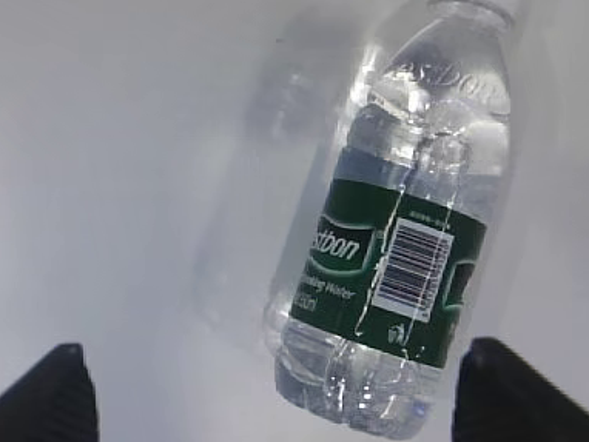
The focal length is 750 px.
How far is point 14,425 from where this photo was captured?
0.090m

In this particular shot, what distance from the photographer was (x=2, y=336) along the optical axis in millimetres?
299

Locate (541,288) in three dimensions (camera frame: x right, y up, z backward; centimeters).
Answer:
(10.4, -2.8, -32.1)

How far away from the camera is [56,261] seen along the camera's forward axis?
301 millimetres

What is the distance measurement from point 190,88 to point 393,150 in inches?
3.69

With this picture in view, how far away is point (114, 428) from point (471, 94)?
0.188 m

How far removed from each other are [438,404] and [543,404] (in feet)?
0.750

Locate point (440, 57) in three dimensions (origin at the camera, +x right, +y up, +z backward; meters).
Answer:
(0.052, 0.059, -0.272)

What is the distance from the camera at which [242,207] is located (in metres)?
0.309

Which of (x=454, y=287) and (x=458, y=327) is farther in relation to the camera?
(x=458, y=327)

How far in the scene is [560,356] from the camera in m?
0.321

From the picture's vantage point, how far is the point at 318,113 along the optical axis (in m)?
0.313

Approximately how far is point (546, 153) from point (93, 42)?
0.635ft

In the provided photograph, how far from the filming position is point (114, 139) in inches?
11.98

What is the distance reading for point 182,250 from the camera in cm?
30.6

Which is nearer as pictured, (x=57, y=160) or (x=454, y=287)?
(x=454, y=287)
